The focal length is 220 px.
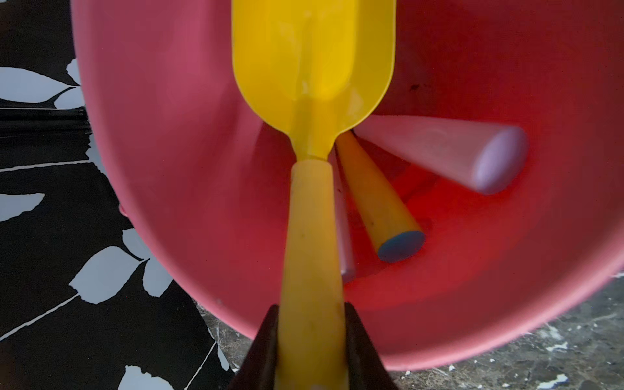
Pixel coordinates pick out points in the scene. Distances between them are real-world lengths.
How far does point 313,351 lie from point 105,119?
0.13 m

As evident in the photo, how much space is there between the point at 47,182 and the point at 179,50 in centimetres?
43.4

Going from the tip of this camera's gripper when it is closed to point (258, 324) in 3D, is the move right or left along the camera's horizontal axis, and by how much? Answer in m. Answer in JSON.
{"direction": "left", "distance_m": 0.024}

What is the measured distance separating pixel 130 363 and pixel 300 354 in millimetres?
466

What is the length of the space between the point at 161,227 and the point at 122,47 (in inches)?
3.35

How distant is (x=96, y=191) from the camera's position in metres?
0.41

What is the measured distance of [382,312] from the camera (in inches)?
3.91

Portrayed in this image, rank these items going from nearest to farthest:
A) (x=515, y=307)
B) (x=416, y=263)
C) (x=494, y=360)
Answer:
(x=515, y=307) < (x=416, y=263) < (x=494, y=360)

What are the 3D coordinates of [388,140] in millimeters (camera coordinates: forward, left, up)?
(128, -48, 27)

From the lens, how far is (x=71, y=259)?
0.35m

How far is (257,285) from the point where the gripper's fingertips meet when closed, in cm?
4.0

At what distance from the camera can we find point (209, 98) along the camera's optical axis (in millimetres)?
145

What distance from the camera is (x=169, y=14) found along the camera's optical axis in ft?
0.37

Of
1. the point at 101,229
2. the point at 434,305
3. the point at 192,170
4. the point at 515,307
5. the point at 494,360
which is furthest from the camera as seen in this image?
the point at 101,229

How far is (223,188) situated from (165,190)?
0.04 meters

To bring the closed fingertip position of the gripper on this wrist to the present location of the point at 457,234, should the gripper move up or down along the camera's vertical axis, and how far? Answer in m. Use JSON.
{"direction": "up", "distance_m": 0.031}

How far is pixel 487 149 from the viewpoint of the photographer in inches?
2.95

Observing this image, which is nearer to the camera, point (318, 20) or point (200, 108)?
point (318, 20)

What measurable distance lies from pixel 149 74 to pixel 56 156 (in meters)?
0.44

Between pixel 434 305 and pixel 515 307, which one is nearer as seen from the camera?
pixel 515 307

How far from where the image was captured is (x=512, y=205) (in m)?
0.08

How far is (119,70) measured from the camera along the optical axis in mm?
107

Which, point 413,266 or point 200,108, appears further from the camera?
point 200,108

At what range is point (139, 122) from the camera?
0.384 feet

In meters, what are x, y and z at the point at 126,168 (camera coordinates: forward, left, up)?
(0.114, 0.094, 0.010)

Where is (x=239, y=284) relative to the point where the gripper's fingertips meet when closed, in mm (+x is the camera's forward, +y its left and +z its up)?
(27, 37, 1)

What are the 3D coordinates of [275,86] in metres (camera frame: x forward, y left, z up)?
(0.100, 0.014, 0.044)
